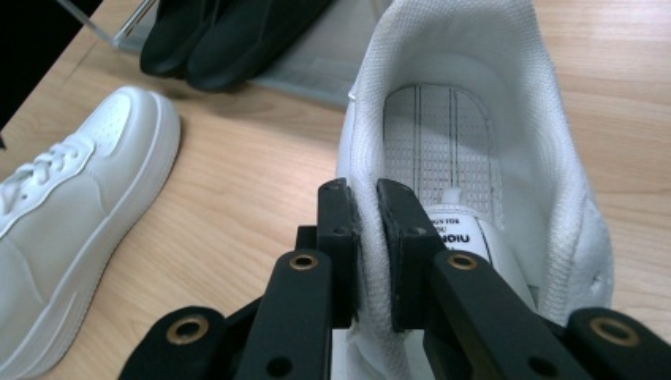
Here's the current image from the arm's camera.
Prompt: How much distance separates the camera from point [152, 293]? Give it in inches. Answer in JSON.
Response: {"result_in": 11.4}

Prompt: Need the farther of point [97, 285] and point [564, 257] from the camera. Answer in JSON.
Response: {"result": "point [97, 285]"}

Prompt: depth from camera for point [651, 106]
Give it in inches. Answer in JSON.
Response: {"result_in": 8.2}

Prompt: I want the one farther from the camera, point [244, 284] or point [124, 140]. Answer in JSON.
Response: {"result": "point [124, 140]"}

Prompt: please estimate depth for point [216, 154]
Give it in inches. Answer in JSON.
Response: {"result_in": 13.0}

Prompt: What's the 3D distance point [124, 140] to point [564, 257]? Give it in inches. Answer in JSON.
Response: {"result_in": 13.1}

